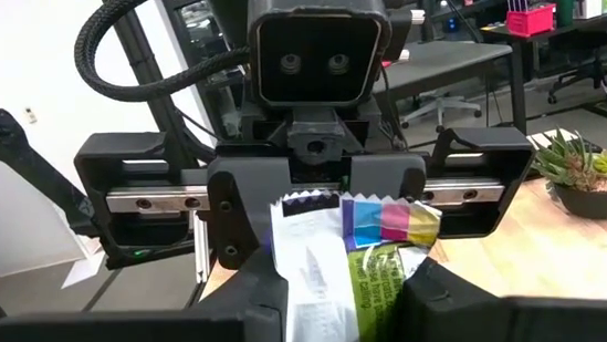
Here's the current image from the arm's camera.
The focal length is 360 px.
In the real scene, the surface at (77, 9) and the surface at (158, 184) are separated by 3533 millimeters, point to point.
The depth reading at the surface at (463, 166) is 161 millimeters.
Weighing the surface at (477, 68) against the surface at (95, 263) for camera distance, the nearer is the surface at (477, 68).
